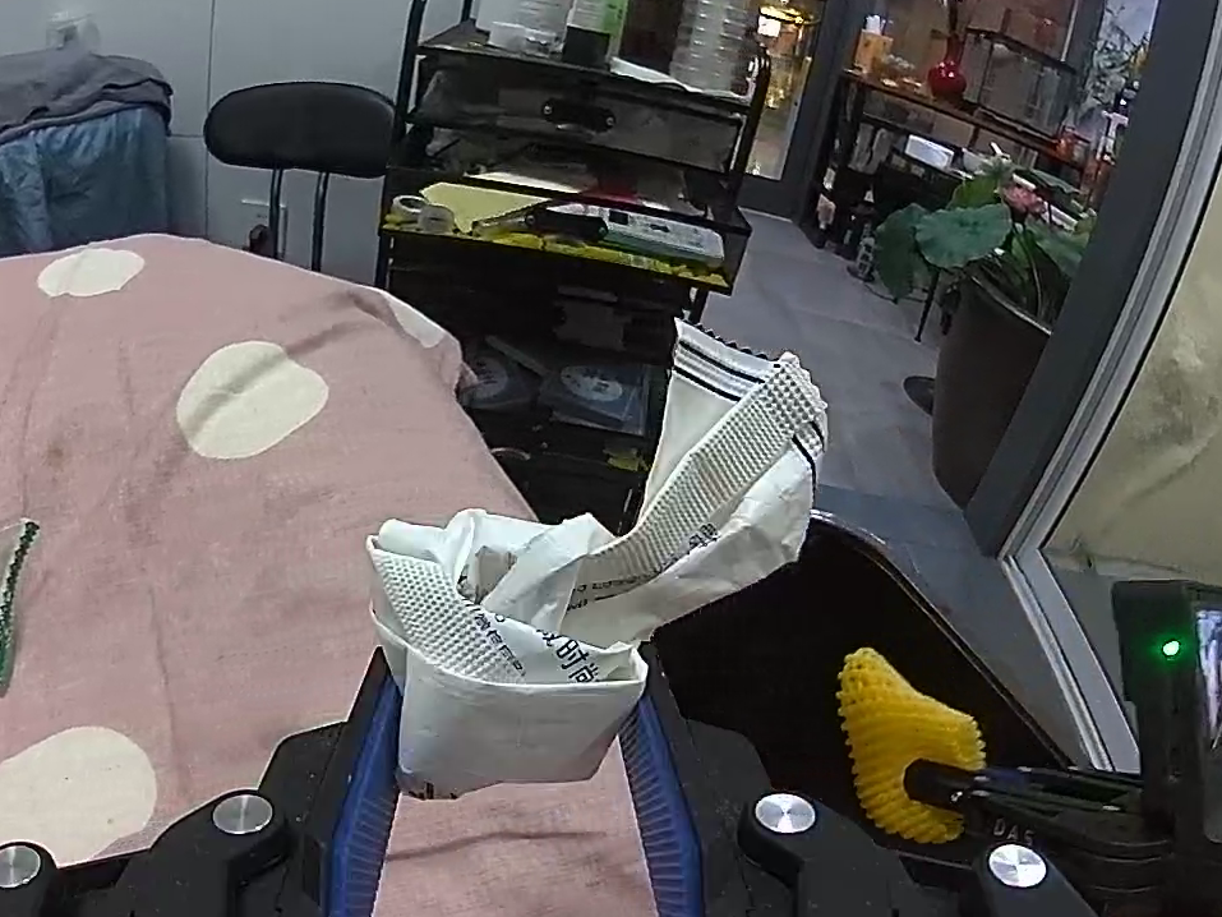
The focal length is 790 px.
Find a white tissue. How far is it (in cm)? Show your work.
Position in the image: (512, 630)
Edge pixels: (402, 707), (825, 419)
Apparent size = √((825 − 402)² + (707 − 419)²) = 512 px
True size ≈ 7.0 cm
Distance = focal length × true size / apparent size = 790 × 7.0 / 512 = 10.8 cm
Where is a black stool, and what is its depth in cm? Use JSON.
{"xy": [321, 128], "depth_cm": 99.1}
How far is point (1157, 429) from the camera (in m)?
1.258
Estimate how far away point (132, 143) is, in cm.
92.4
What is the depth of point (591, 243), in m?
0.649
